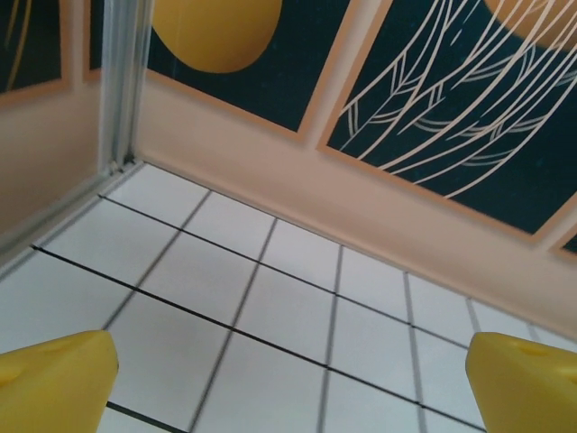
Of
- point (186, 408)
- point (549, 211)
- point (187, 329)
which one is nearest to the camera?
point (186, 408)

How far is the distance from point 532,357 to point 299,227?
0.43 meters

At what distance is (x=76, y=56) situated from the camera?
0.39 meters

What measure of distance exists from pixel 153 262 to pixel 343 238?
0.886 ft

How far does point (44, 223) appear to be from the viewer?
36.7 centimetres

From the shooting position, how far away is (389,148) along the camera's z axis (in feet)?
1.51

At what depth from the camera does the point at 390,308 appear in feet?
1.45

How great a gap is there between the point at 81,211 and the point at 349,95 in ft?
1.11

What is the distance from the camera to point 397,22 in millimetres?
386

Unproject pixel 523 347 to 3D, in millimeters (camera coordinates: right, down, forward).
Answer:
(53, 29, 79)

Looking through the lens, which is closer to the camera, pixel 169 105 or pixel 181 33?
pixel 181 33

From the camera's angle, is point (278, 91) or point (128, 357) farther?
point (278, 91)

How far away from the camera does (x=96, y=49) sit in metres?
0.41

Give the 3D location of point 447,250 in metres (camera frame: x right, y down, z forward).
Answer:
(0.235, 0.046, 0.519)

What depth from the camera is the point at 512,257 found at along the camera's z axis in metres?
0.50

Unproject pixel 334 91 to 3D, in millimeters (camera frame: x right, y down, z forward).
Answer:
(59, -156, 438)

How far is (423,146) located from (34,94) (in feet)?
1.44

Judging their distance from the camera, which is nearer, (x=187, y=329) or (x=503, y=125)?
(x=187, y=329)

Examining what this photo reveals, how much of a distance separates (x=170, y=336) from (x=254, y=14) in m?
0.36

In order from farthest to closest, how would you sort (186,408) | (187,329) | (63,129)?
(63,129)
(187,329)
(186,408)

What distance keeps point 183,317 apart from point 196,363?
47mm

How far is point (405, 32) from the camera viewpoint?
15.32 inches

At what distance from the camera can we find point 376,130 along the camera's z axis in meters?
0.45
